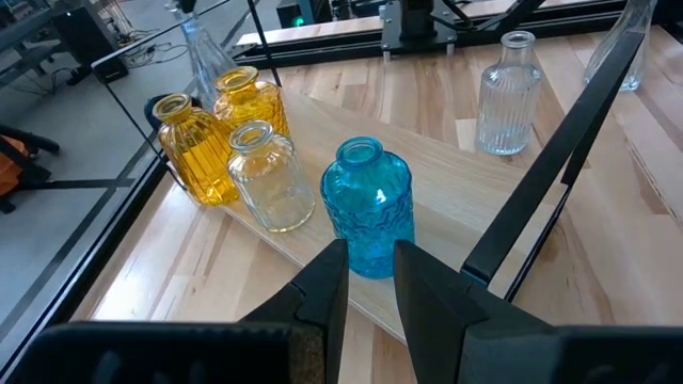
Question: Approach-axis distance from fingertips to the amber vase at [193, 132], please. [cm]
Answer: 22.5

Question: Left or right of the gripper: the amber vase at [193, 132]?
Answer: left

